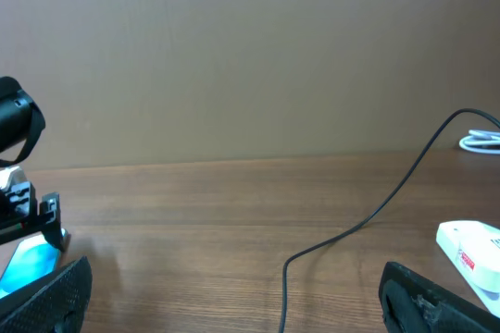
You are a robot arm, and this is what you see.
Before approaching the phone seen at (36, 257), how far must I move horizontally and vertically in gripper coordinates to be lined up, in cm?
27.6 cm left and 21.4 cm down
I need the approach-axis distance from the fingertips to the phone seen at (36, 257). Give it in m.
Approx. 0.246 m
